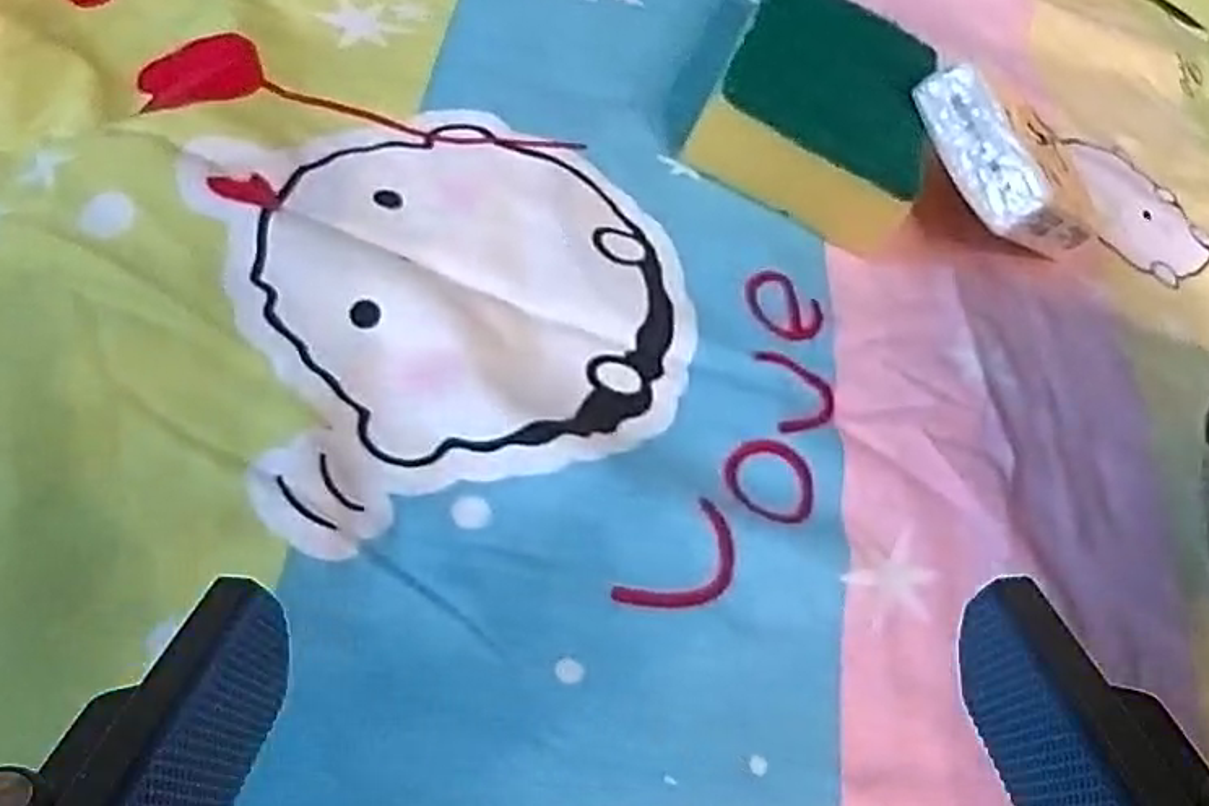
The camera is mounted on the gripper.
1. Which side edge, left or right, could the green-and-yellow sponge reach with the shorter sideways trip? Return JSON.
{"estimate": "right"}
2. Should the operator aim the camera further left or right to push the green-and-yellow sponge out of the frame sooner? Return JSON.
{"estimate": "left"}
